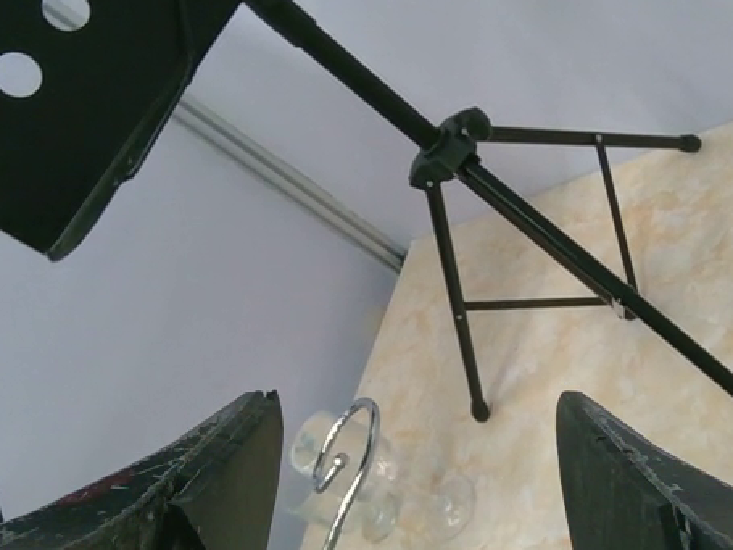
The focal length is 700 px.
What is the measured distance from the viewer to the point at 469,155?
0.493 m

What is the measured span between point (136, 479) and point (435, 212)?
475 millimetres

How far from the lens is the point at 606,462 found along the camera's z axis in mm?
104

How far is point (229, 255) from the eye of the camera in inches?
38.69

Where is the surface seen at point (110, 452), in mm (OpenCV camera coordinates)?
(-300, 210, 842)

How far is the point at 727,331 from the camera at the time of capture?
549 mm

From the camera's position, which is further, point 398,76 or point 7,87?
point 398,76

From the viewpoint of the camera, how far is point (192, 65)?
0.377 meters

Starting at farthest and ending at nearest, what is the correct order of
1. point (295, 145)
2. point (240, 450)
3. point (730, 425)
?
point (295, 145) → point (730, 425) → point (240, 450)

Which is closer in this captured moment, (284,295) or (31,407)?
(31,407)

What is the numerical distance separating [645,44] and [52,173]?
529 millimetres

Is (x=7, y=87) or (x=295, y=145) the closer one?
(x=7, y=87)

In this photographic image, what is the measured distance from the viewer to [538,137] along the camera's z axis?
22.72 inches

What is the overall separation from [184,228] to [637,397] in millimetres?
626

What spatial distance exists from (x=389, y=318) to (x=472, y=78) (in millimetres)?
387

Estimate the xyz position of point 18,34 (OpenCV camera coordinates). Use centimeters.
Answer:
(-17.6, -12.2, 37.8)

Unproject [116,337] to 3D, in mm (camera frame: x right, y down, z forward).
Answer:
(-301, 78, 876)

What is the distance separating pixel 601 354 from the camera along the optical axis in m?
0.648

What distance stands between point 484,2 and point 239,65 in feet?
1.134

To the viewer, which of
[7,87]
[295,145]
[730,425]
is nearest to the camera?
[7,87]

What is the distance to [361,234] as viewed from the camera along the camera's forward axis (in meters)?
1.094

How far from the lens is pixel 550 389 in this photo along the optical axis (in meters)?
0.678

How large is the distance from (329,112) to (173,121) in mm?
227
